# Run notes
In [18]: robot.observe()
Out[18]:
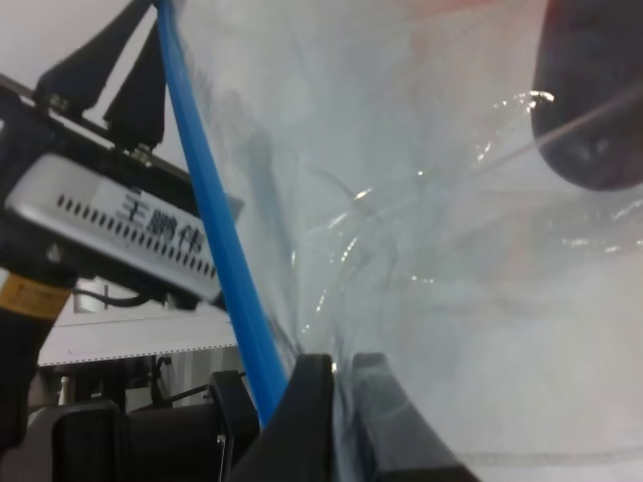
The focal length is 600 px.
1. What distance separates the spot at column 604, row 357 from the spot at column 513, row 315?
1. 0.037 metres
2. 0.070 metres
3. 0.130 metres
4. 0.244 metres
1.
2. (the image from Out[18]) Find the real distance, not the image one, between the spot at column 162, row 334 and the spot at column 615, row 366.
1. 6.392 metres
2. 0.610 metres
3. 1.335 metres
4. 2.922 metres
3.
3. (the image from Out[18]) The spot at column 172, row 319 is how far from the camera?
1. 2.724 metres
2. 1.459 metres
2.
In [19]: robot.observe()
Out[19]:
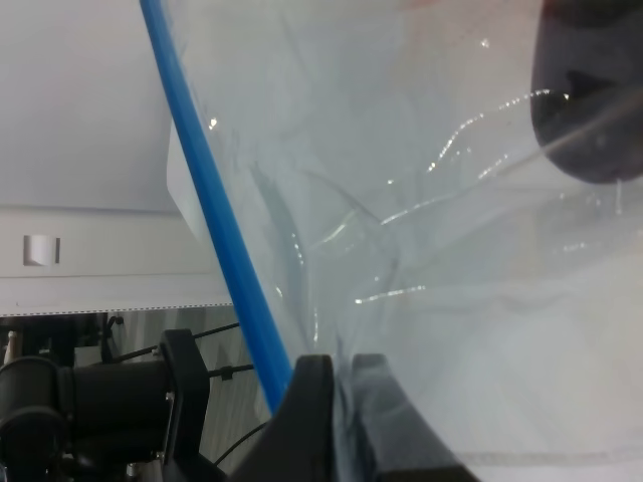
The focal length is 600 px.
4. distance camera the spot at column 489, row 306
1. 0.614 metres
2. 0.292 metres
2.
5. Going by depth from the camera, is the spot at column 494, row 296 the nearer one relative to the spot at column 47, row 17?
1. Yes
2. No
1.
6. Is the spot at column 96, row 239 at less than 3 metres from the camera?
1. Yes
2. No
1.
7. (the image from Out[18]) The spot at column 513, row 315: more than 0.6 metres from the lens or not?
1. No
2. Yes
1.
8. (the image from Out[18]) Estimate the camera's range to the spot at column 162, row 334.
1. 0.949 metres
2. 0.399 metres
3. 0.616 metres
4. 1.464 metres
4.
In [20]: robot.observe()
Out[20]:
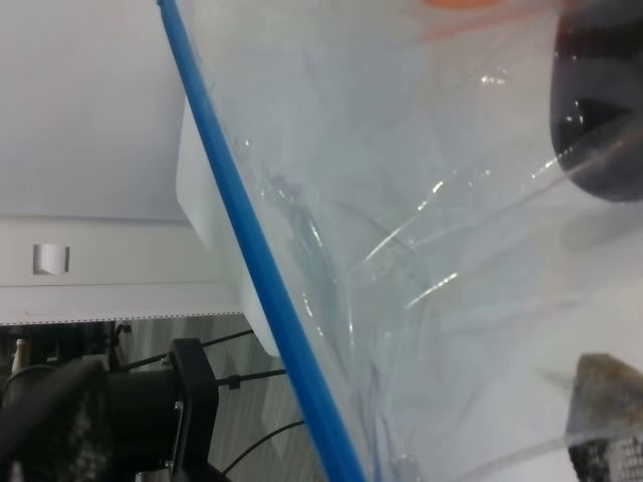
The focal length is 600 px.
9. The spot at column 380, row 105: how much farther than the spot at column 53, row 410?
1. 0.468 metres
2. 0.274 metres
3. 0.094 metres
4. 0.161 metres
2.
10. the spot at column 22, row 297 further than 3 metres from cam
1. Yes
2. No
2.
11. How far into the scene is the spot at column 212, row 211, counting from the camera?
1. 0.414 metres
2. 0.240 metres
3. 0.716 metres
3.
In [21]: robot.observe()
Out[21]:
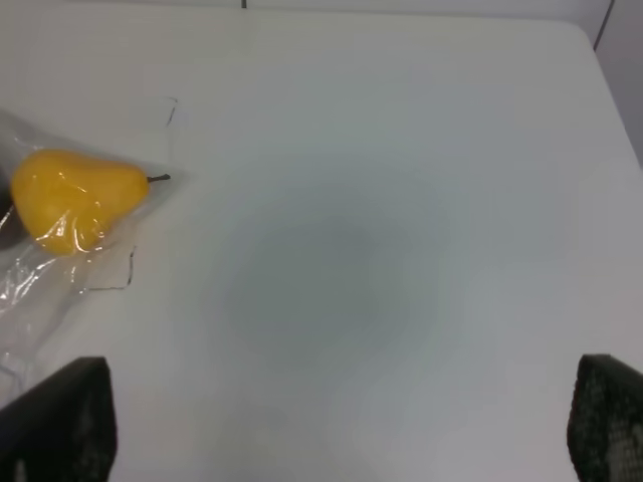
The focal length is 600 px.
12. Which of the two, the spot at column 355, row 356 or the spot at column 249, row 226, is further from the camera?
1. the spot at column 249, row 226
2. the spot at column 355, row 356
1.
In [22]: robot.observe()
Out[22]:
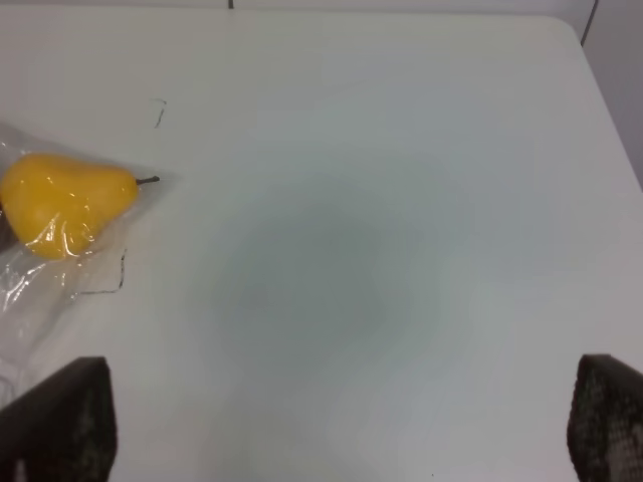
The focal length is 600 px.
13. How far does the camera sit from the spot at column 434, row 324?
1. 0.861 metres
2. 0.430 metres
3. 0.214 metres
2.
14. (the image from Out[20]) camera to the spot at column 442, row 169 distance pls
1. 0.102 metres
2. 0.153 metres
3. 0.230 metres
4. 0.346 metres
4.
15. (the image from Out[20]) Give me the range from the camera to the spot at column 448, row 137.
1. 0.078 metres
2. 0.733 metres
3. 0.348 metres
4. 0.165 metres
3.
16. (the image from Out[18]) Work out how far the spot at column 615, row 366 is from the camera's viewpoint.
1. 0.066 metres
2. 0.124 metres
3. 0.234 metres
3.
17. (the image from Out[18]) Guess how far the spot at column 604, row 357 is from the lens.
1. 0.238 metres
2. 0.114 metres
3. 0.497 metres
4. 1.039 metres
1.
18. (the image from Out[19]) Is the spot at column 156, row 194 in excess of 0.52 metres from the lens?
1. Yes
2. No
1.
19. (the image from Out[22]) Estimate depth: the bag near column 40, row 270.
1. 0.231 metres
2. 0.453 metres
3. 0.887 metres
2.
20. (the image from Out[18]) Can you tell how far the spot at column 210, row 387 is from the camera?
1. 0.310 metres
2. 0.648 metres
2.
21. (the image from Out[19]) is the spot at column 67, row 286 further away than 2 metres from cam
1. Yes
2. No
2.
